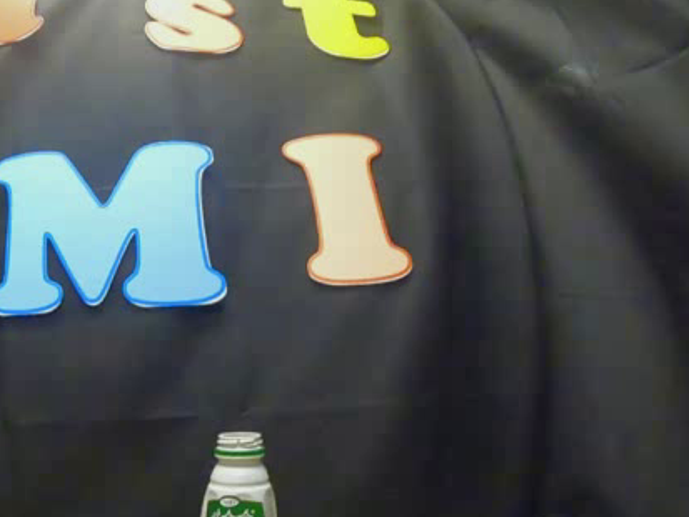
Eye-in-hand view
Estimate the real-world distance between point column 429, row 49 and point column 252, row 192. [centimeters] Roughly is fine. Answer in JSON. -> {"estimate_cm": 57}
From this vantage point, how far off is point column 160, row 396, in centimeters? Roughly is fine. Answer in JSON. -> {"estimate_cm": 68}
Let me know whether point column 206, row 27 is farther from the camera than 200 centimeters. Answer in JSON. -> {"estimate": false}
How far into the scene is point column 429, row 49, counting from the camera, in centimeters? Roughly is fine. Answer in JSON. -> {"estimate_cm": 105}
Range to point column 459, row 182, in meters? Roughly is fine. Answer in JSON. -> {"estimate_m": 0.92}
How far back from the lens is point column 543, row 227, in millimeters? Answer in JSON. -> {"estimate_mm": 875}
